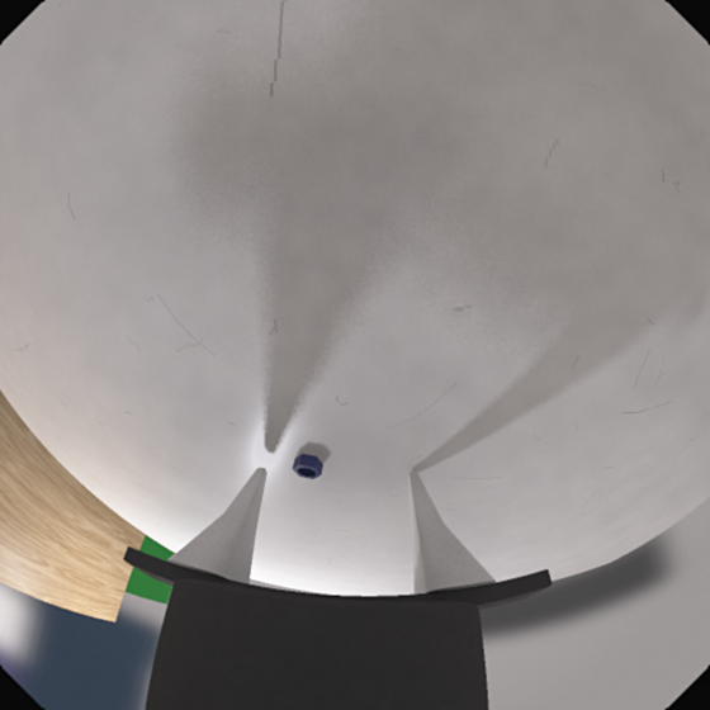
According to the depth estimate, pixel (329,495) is 12.3 centimeters from the camera.
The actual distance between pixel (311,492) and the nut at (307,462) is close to 3.5 centimeters.
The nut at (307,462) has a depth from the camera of 9.9 centimeters.
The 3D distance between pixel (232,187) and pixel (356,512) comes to 14.5 centimeters.
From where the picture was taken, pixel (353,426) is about 8.9 centimeters away.
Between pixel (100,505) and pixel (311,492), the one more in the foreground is pixel (311,492).
